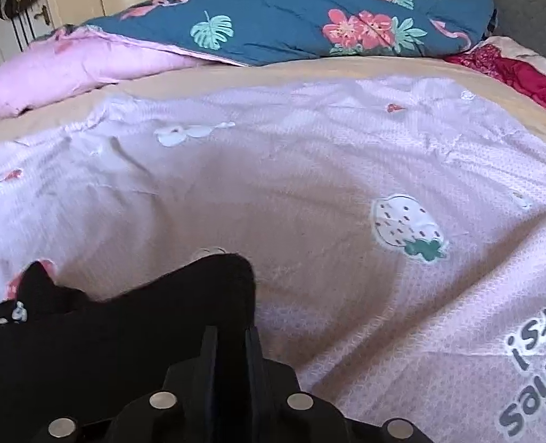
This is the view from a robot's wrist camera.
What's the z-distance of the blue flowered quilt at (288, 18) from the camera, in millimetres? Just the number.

699

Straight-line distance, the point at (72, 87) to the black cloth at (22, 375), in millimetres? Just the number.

965

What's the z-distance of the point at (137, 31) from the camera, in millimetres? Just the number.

776

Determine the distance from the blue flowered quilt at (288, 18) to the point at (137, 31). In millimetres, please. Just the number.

435

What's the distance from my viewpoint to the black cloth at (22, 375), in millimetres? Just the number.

126

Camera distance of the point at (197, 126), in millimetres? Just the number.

376

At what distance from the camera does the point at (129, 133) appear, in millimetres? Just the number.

396

